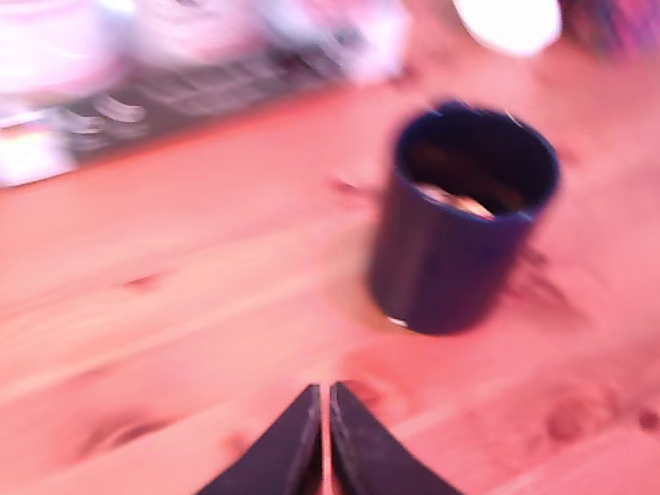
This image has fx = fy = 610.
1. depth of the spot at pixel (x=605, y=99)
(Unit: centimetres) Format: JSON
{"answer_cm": 49.7}
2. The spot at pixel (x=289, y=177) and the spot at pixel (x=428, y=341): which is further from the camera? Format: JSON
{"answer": "spot at pixel (x=289, y=177)"}
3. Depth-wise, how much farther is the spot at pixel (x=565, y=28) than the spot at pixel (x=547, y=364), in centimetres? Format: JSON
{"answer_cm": 22.0}
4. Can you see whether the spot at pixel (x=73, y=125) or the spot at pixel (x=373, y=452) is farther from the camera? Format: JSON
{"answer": "spot at pixel (x=73, y=125)"}
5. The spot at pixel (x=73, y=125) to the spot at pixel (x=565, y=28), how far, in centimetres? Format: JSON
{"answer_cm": 42.7}
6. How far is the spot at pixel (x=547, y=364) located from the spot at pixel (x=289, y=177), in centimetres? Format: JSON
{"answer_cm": 19.6}
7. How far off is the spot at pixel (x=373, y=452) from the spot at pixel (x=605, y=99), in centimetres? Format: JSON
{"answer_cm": 47.5}
